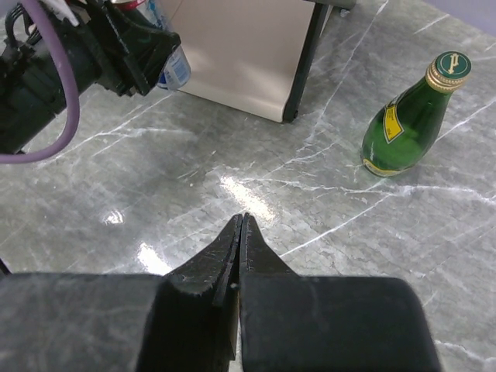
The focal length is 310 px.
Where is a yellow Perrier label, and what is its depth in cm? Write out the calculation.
Location: (393, 129)
Endpoints: (392, 101), (393, 140)
Apparent size = √((393 - 392)² + (140 - 101)²) = 39 px
Physical size ≈ 3.8 cm
Distance = focal length · physical size / apparent size = 310 · 3.8 / 39 = 30.2 cm
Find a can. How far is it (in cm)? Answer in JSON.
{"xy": [176, 73], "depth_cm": 38.4}
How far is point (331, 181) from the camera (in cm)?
40.1
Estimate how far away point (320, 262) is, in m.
0.373
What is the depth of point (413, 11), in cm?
46.5
